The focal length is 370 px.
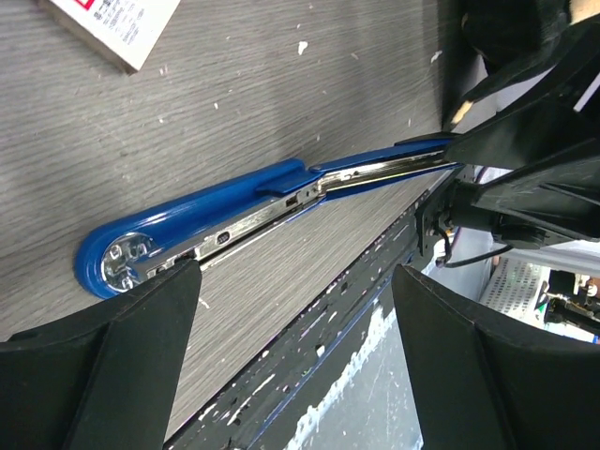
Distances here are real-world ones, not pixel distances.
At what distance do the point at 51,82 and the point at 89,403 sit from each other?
0.13 m

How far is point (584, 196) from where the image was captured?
211 mm

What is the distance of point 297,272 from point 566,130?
214 mm

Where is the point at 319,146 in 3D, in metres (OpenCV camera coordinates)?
(0.014, -0.060, 0.278)

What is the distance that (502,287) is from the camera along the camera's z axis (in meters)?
0.82

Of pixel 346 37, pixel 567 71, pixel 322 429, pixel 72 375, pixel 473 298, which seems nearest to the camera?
pixel 72 375

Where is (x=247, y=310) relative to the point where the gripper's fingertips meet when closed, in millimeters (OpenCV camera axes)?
(-34, 41, 102)

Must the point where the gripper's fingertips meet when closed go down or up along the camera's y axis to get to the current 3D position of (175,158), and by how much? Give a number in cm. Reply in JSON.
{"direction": "up", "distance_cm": 5.2}

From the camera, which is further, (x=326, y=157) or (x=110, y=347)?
(x=326, y=157)

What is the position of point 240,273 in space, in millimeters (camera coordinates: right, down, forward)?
(-39, 30, 240)

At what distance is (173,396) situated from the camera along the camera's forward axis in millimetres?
120

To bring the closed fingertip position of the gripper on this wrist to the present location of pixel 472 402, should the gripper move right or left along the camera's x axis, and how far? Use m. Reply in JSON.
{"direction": "right", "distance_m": 0.040}

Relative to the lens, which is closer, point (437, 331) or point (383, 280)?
point (437, 331)

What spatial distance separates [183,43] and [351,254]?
0.23 meters

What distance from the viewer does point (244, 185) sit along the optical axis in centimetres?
22.0

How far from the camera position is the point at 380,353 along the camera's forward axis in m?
0.44

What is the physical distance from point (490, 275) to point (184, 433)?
829mm

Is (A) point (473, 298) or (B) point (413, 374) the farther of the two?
(A) point (473, 298)

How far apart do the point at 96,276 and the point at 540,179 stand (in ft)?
0.77

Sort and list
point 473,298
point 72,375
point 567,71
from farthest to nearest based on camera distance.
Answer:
point 473,298
point 567,71
point 72,375

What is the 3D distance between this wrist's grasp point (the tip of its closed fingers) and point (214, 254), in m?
0.05

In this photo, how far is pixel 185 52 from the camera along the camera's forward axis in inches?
7.13

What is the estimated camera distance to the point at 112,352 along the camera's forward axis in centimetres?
8.1

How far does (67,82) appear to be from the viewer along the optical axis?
145 millimetres

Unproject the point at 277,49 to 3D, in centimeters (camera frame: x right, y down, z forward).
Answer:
(-1.4, -11.0, 22.7)

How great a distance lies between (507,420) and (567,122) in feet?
0.82

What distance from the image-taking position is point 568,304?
1.23m
